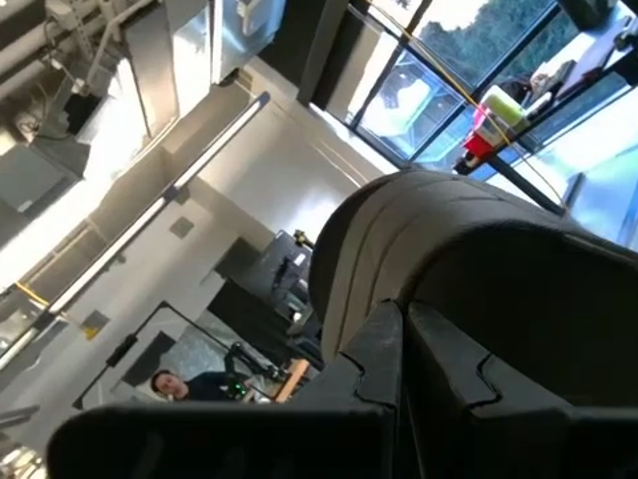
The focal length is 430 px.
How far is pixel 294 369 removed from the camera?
2.963 meters

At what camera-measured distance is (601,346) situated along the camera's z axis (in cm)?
10.6

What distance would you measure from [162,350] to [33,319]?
105.4 cm

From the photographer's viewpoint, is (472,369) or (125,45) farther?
(125,45)

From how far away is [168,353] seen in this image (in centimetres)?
394.6

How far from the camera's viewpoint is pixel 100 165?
10.885 ft

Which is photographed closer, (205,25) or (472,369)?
(472,369)

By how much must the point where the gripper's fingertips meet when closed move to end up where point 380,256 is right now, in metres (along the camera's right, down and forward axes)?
(-0.004, -0.015, 0.011)

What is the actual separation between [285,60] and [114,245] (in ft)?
8.399

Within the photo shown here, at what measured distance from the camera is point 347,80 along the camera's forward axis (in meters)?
4.613

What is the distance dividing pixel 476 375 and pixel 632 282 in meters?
0.069

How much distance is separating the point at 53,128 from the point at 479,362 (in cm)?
336.7

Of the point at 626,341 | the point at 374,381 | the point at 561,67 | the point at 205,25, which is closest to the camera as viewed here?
the point at 374,381

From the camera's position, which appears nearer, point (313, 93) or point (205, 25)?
point (205, 25)

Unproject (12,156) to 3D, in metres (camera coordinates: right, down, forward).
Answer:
(-1.884, -0.513, 2.843)

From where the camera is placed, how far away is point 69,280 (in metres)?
4.062

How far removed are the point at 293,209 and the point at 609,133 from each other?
10.277 feet

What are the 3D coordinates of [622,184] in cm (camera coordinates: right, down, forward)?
(187.4, -34.2, 245.9)

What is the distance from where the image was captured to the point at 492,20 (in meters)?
3.394

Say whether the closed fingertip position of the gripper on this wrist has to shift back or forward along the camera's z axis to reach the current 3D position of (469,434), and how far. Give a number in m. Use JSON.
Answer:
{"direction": "back", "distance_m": 0.051}

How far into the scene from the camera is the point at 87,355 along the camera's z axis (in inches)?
164.30

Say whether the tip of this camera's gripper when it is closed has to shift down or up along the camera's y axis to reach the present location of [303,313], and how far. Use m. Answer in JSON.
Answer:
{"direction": "down", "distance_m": 0.569}

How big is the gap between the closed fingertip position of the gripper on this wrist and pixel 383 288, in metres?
0.009

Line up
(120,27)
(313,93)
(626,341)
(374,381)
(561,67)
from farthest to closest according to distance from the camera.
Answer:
(313,93)
(120,27)
(561,67)
(626,341)
(374,381)

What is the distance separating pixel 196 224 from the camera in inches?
184.64

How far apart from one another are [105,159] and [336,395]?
3.670 m

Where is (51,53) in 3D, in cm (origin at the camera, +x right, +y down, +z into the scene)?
(-163.1, -113.6, 279.6)
